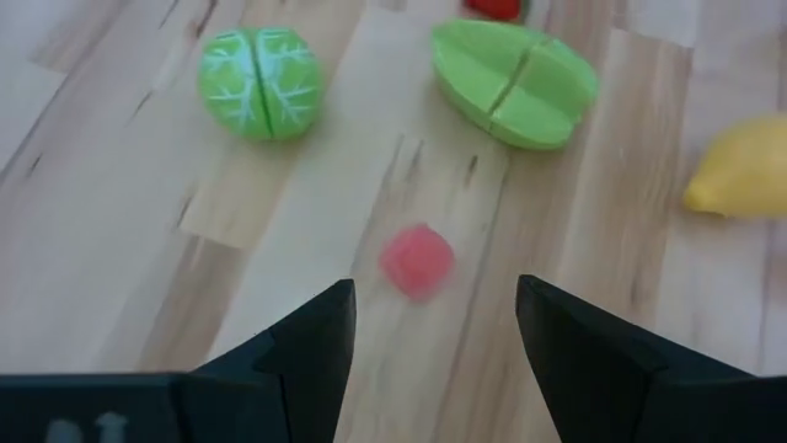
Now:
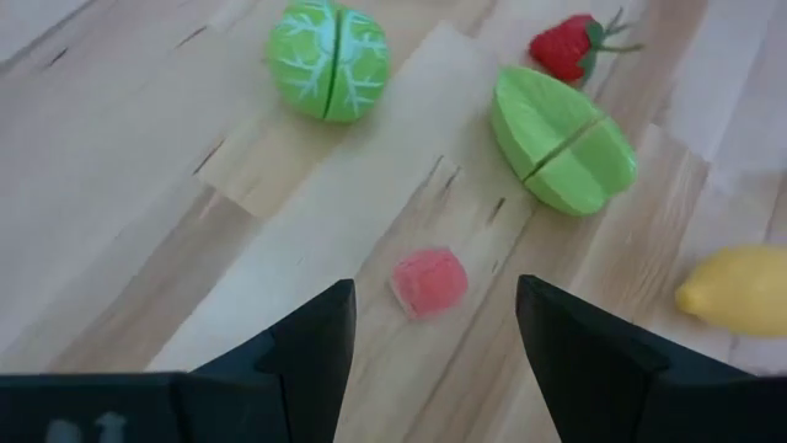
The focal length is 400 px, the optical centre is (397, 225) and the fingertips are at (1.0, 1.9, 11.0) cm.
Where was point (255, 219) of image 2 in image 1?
[241, 251]
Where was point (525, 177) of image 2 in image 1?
[490, 128]
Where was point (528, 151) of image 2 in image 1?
[476, 103]
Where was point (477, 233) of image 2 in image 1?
[457, 199]
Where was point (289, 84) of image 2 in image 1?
[228, 117]
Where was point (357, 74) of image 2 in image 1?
[285, 86]
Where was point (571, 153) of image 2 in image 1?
[520, 90]
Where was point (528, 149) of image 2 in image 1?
[476, 101]
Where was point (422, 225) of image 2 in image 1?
[400, 208]
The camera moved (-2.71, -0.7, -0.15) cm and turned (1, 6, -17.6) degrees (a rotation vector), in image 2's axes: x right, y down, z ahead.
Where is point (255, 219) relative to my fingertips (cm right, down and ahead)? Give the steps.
Match in image 1: (241, 251)
Lens distortion: small
With the camera's turn undone = (241, 251) rotated by (-1, -6, 17.6) degrees = (189, 202)
Shift in x = 189 − 255 = -66 px
Pixels from centre = 189 − 397 = -208 px
Depth = (focal length × move right − pixels from centre × move ahead) / shift = (400 × (-2.71) − (-208) × (-0.15)) / (-66) = (-1084 − 31.2) / (-66) = -1115.2 / (-66) = 16.9 cm
Right of the camera = (x − centre x) × depth / focal length = (255 − 397) × 16.9 / 400 = -6.0 cm
Down from the camera = (y − centre y) × depth / focal length = (219 − 225) × 16.9 / 400 = -0.3 cm
From the fingertips = (right, down, depth) − fingertips = (-6.0, -0.3, 16.9) − (1.0, 1.9, 11.0) = (-7.0, -2.2, 5.9) cm
Would closing now pinch that exact spot? no
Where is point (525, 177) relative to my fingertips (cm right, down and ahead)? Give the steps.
Match in image 1: (490, 128)
Lens distortion: small
With the camera's turn undone = (490, 128) rotated by (-1, -6, 17.6) degrees = (470, 163)
Shift in x = 470 − 525 = -55 px
Pixels from centre = 470 − 397 = 73 px
Depth = (focal length × move right − pixels from centre × move ahead) / shift = (400 × (-2.71) − 73 × (-0.15)) / (-55) = (-1084 − (-10.95)) / (-55) = -1073.05 / (-55) = 19.5 cm
Right of the camera = (x − centre x) × depth / focal length = (525 − 397) × 19.5 / 400 = 6.2 cm
Down from the camera = (y − centre y) × depth / focal length = (177 − 225) × 19.5 / 400 = -2.3 cm
From the fingertips = (right, down, depth) − fingertips = (6.2, -2.3, 19.5) − (1.0, 1.9, 11.0) = (5.2, -4.2, 8.5) cm
Would closing now pinch that exact spot? no
